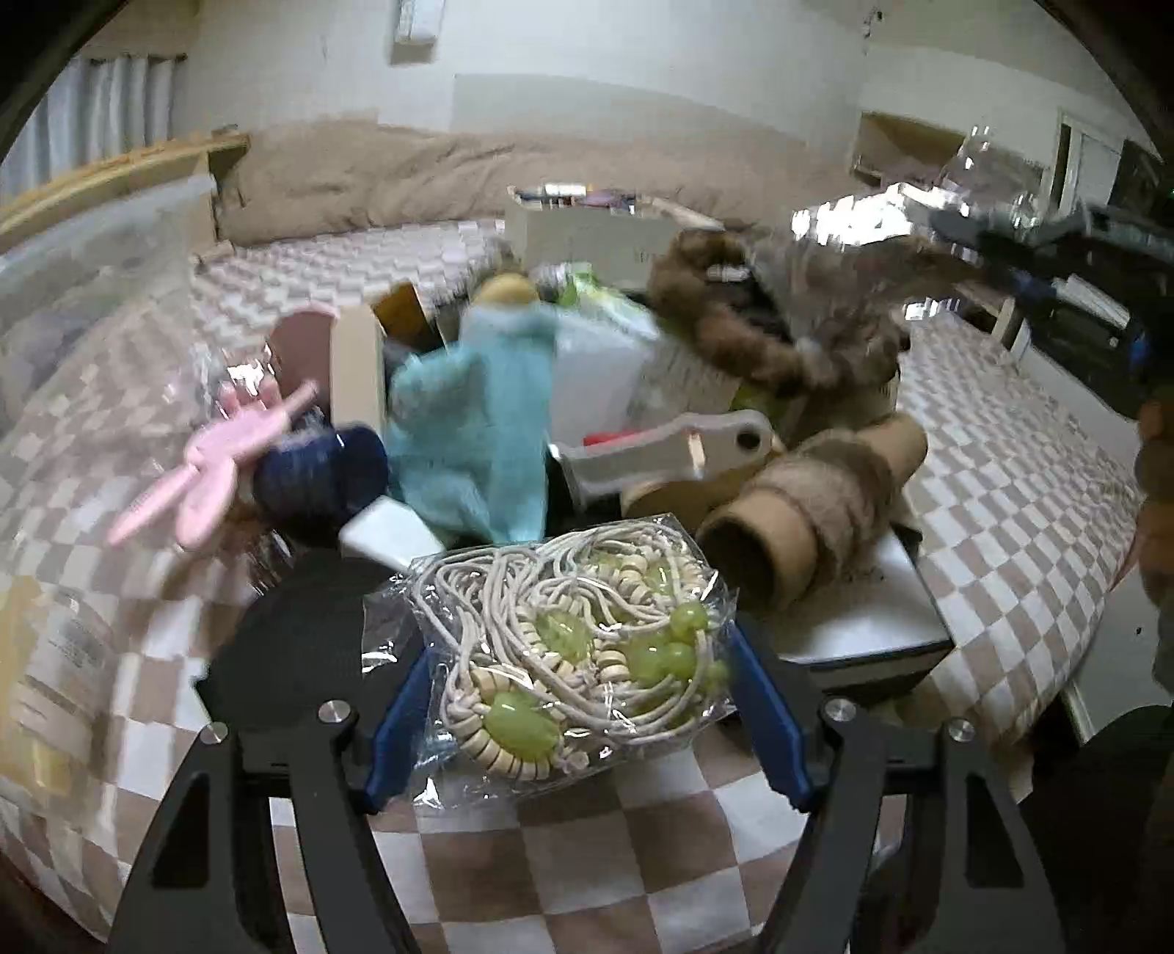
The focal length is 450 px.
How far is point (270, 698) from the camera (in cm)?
12.6
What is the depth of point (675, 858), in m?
0.132
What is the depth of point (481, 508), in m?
0.180
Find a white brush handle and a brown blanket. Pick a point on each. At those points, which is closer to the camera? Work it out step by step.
White brush handle: pixel (695, 445), depth ~ 17.9 cm
Brown blanket: pixel (336, 173), depth ~ 66.5 cm
Compare the depths: 17.9 < 66.5
Closer to the camera: white brush handle
